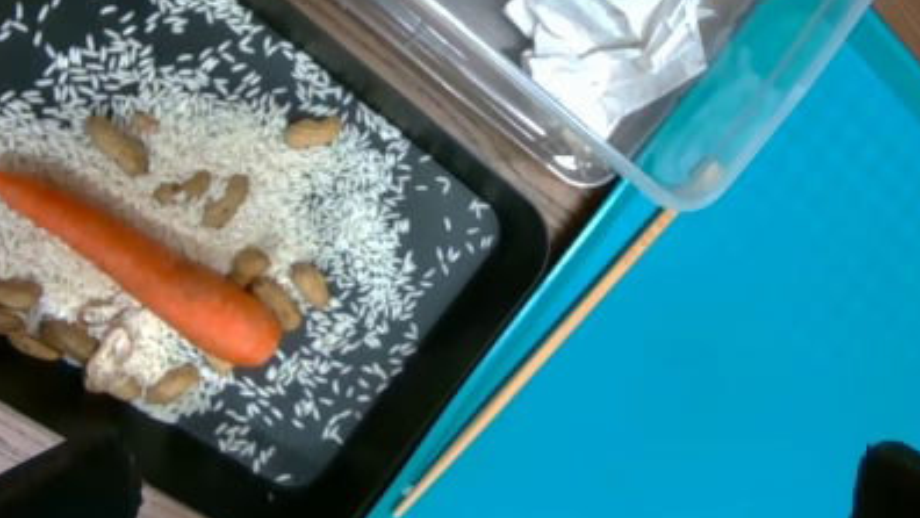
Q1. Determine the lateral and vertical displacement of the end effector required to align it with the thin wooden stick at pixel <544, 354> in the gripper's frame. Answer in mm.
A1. Move the gripper 24 mm to the right and 164 mm down.

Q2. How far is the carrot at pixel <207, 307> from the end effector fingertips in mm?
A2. 242 mm from the fingertips.

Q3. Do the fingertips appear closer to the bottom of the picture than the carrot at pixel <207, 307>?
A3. Yes.

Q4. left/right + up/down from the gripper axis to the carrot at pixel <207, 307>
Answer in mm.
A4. To center the carrot at pixel <207, 307> on the tool axis, the gripper moves 118 mm to the left and 102 mm down.

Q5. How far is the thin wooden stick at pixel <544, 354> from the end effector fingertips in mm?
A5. 289 mm from the fingertips.

